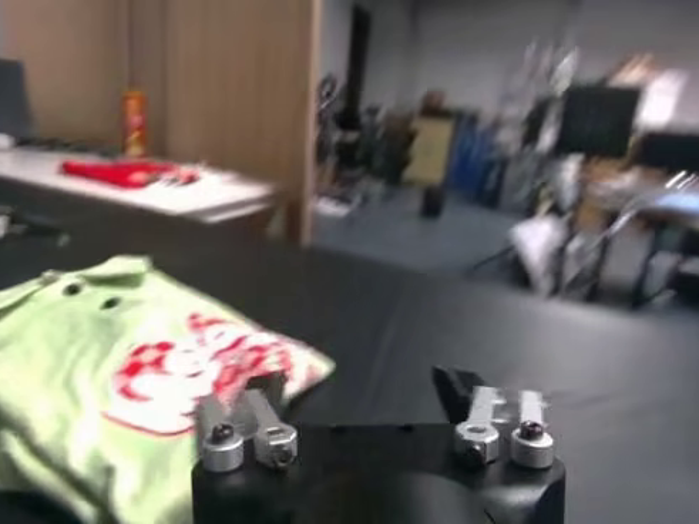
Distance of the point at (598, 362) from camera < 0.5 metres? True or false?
True.
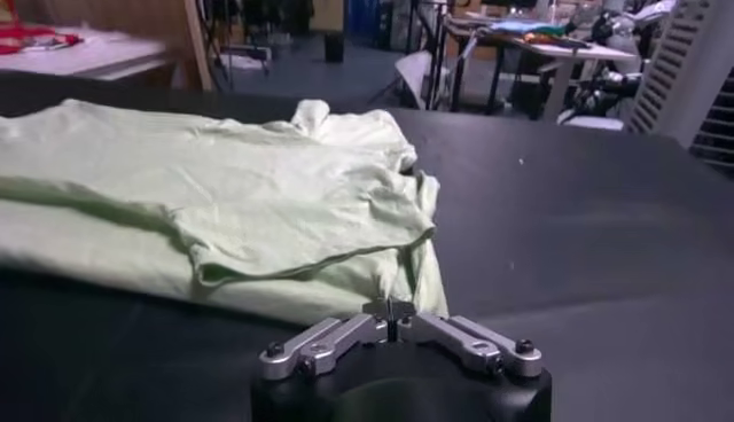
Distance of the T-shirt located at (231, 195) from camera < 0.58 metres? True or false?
True.
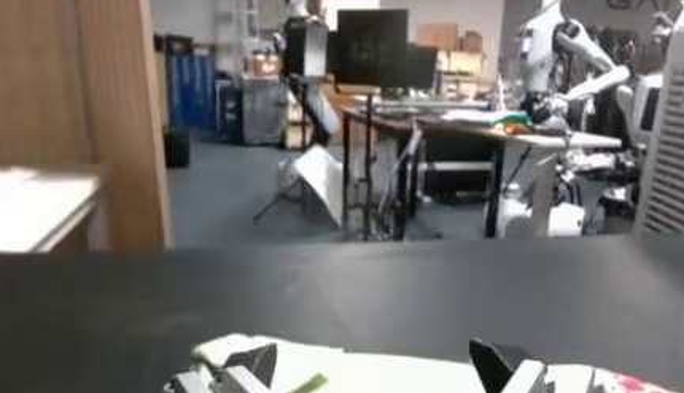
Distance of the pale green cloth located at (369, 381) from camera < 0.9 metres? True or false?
True.
